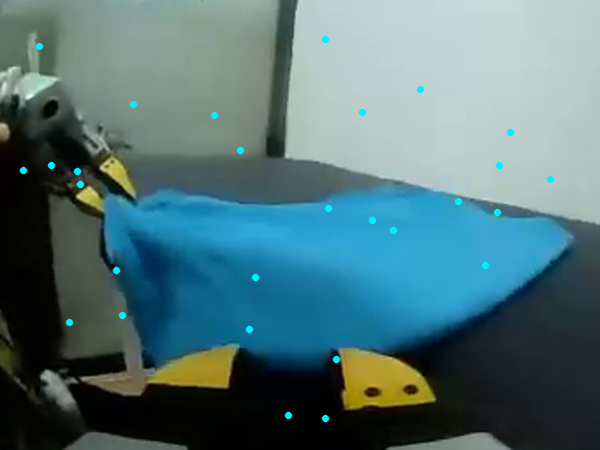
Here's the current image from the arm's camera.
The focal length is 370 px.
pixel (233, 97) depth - 1.19 m
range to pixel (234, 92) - 1.19 m
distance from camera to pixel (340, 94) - 1.05 m
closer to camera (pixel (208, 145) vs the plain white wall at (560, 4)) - The plain white wall at (560, 4)
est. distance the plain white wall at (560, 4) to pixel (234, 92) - 1.02 m
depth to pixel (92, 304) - 1.08 m
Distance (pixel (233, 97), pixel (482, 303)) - 1.14 m
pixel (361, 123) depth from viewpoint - 1.01 m
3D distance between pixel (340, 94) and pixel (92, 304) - 1.05 m
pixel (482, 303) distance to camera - 0.22 m
